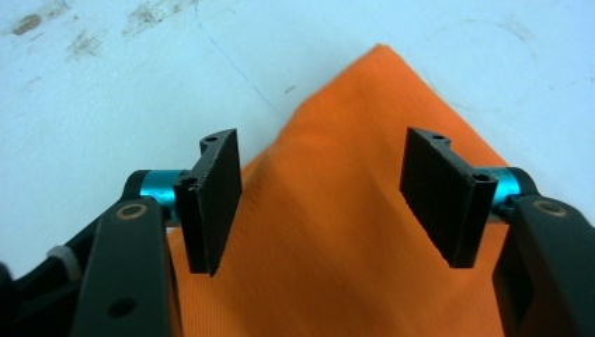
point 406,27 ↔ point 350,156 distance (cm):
8
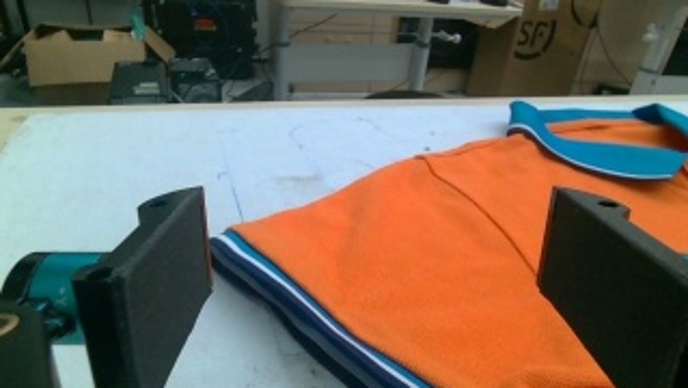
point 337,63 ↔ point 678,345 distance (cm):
189
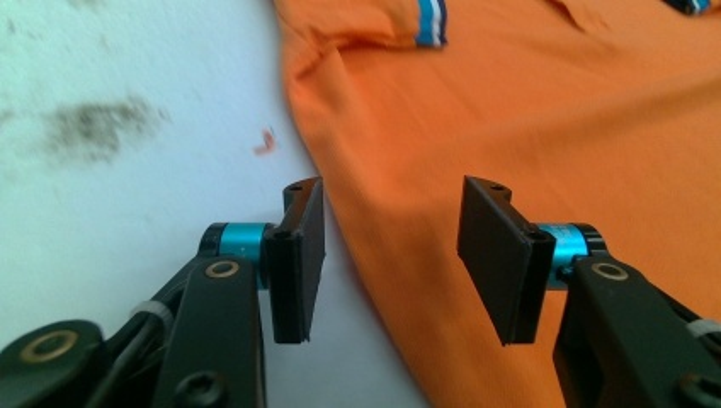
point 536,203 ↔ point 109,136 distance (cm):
16
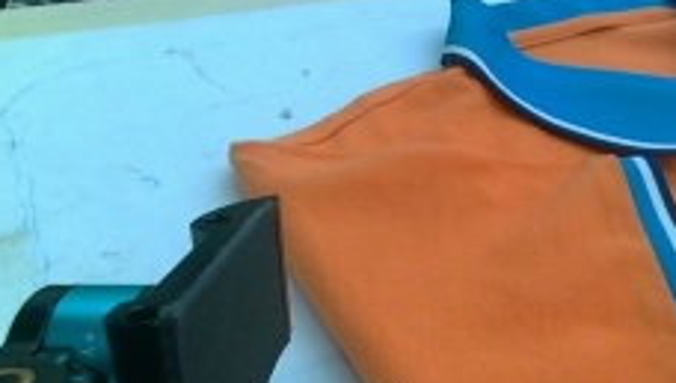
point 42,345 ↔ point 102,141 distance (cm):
18
